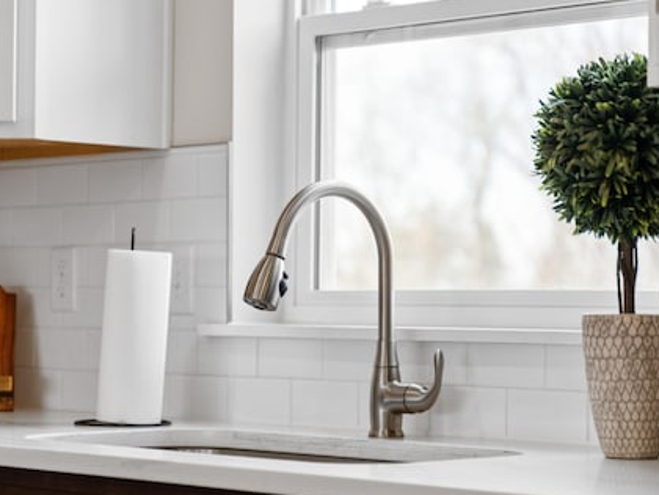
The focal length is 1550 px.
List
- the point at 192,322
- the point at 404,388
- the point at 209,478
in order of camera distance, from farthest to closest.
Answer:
the point at 192,322 > the point at 404,388 > the point at 209,478

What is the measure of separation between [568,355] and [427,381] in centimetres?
27

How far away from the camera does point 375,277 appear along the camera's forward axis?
9.63ft

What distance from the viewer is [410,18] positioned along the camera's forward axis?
9.53ft

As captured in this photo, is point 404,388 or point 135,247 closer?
point 404,388

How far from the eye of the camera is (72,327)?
126 inches

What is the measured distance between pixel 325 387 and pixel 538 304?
42cm

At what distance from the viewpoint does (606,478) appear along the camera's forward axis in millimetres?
1925

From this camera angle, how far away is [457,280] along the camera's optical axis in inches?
110

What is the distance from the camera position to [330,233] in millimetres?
3011

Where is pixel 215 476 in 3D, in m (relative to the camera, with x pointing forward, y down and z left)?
(2.03, 0.30, 0.15)

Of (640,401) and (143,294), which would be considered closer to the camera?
(640,401)

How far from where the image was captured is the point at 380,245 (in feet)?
8.47

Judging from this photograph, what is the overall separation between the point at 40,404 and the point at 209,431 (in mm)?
654

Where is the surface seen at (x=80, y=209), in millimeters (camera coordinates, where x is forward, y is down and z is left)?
(3206, -78, 517)

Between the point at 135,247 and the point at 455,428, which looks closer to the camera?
the point at 455,428

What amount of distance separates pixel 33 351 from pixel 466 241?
1018mm

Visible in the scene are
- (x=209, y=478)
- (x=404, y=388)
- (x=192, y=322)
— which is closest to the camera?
(x=209, y=478)

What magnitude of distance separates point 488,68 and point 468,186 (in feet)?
0.70

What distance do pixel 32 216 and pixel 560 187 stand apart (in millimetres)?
1466

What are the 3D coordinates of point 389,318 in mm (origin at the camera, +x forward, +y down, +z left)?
(2548, 116, -99)

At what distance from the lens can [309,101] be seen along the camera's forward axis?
120 inches

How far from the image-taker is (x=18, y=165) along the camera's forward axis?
333cm
